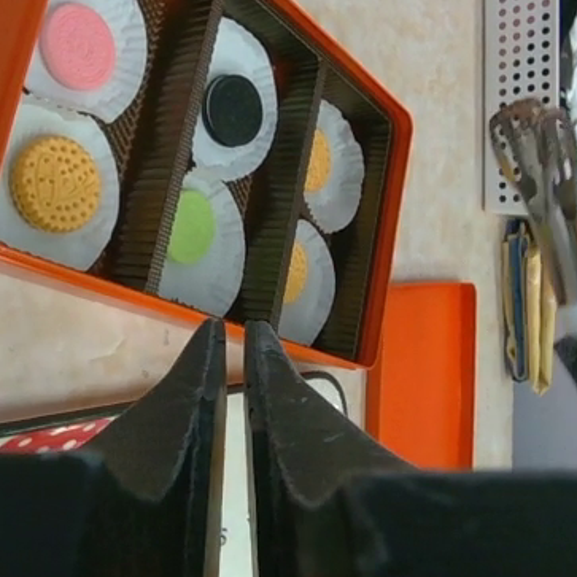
Prompt: Jaw opening for the orange cookie at (51, 180)?
(1) 1.0 inches (2) 1.9 inches
Response: (2)

Prompt: Which one is farther, camera-wise: the orange cookie at (51, 180) or the green cookie at (191, 229)?
(1) the orange cookie (2) the green cookie
Response: (2)

Prompt: Work out how far the orange lid is from the camera's viewpoint.
(1) 26.6 inches (2) 14.1 inches
Response: (1)

